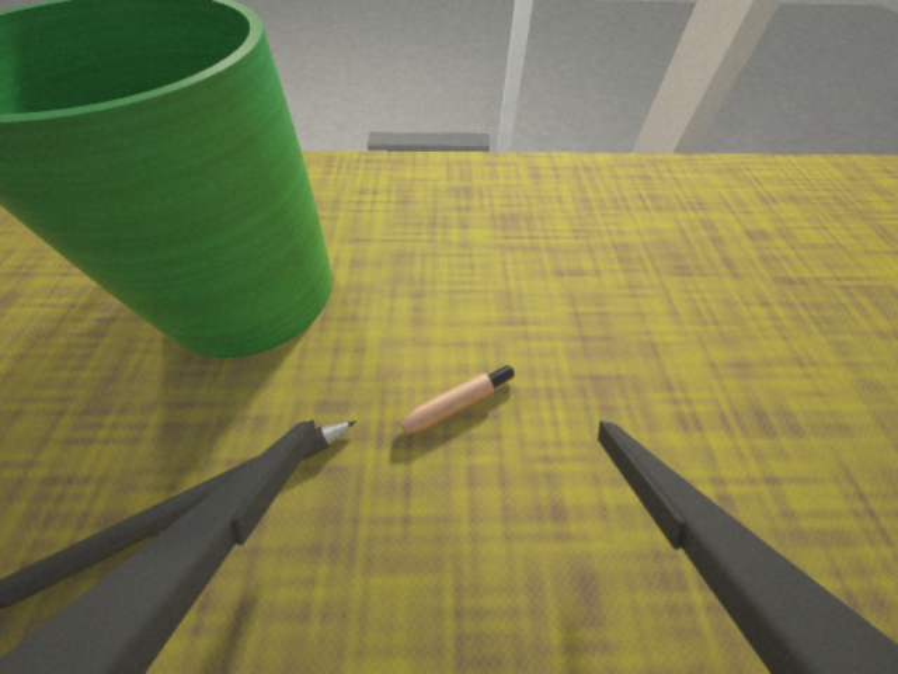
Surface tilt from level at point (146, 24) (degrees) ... 90 degrees
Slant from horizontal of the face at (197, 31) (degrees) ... 90 degrees
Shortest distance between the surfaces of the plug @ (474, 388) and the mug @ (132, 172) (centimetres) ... 5.9 centimeters
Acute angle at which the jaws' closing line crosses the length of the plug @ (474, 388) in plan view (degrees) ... 30 degrees
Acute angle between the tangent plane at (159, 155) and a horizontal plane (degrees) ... 90 degrees
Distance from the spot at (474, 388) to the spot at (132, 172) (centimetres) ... 10.8 centimeters
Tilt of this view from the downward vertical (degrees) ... 34 degrees
